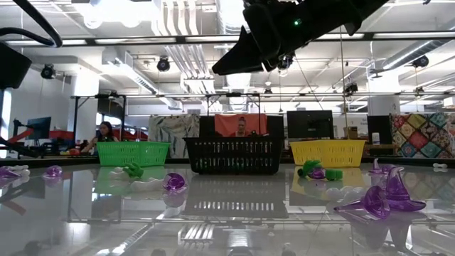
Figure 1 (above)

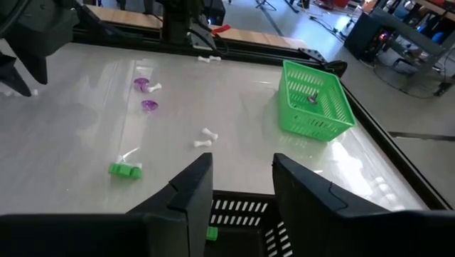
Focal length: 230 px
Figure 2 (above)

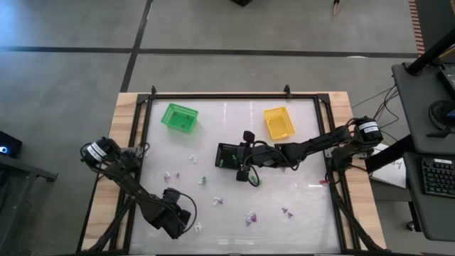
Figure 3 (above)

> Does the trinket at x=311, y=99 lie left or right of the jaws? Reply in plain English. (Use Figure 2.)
Right, that's it.
